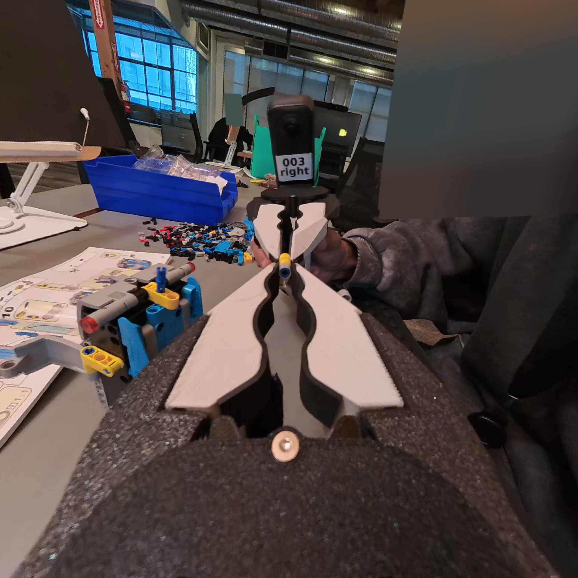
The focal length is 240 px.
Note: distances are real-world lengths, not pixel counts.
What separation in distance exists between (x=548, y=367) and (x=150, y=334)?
13.09 inches

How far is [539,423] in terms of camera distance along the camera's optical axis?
22.5 centimetres

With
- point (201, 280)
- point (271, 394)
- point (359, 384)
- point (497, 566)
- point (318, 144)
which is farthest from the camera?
point (318, 144)

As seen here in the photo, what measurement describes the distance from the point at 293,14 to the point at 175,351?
6.256 metres

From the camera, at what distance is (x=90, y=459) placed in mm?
53

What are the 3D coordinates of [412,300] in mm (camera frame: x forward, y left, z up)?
(379, -193, -18)

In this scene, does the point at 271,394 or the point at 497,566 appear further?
the point at 271,394

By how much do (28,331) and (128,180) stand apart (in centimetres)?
41.9

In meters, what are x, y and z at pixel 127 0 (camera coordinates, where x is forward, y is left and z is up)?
(3.869, 2.572, 4.609)

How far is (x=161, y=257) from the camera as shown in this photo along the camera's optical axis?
1.307ft

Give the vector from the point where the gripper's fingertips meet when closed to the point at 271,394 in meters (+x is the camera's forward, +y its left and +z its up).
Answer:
(0.069, 0.016, -0.111)

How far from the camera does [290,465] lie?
51 mm

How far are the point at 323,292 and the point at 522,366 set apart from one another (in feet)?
0.876

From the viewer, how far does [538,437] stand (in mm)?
227

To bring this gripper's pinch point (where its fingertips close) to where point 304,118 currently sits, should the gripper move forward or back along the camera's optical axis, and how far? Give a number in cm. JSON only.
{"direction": "forward", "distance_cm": 7.6}

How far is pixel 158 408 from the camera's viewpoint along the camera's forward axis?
0.062m

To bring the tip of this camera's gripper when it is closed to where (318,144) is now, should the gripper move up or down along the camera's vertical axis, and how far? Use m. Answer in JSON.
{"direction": "up", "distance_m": 0.822}

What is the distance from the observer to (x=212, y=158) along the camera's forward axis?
3356 mm

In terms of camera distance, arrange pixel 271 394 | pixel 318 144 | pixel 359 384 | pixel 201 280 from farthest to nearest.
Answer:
pixel 318 144, pixel 201 280, pixel 271 394, pixel 359 384

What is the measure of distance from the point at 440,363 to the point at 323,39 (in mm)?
6601

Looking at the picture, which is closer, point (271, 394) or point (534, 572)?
point (534, 572)

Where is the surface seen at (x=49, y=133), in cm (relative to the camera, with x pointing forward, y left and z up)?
(37.2, 36.8, 23.8)

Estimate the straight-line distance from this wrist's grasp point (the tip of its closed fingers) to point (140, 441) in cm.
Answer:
11.4

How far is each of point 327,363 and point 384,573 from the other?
0.043 meters

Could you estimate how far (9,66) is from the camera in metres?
0.335

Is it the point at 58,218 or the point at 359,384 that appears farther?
the point at 58,218

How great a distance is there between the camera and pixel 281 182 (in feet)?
0.929
